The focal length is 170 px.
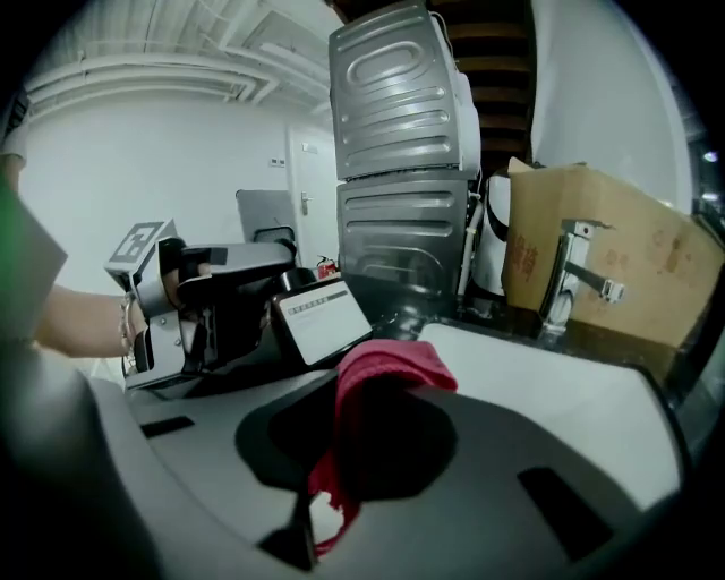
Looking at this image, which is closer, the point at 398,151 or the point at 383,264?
the point at 398,151

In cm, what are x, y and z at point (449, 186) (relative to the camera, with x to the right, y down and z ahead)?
(29.3, -31.6, 43.8)

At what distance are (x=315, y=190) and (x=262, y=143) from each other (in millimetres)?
963

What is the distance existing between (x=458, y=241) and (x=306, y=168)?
239.0 cm

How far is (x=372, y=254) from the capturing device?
0.684 m

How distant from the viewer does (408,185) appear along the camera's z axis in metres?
0.504

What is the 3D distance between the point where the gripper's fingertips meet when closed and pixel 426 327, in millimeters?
179

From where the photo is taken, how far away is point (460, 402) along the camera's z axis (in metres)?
0.054

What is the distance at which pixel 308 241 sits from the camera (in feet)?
7.764

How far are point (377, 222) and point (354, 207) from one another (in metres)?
0.122

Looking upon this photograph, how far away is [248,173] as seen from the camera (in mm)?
1485

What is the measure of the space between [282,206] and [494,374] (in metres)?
2.128

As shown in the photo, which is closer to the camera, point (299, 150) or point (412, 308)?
point (412, 308)

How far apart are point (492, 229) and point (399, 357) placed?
4.101 ft

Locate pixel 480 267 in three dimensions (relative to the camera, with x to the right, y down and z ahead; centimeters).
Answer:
(86.9, -14.6, 100.5)

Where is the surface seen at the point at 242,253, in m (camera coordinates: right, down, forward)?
(-0.095, -0.031, 0.131)

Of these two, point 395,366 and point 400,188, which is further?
point 400,188

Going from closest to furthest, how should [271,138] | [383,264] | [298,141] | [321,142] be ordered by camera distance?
[383,264] → [271,138] → [298,141] → [321,142]

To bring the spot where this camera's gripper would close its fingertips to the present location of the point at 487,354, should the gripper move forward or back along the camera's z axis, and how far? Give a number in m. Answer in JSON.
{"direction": "forward", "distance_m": 0.076}

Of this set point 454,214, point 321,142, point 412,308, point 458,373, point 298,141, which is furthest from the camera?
point 321,142

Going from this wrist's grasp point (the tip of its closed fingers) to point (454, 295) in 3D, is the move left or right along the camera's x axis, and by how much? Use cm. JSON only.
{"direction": "right", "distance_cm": 21.0}

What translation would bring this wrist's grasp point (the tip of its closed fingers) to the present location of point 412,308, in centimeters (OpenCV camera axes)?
(11.1, -1.9, 18.3)

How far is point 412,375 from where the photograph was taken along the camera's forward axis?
0.080m

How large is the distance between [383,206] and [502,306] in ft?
1.621

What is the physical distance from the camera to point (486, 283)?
0.957 metres

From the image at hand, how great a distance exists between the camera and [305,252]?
92.40 inches

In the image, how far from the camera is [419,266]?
589 millimetres
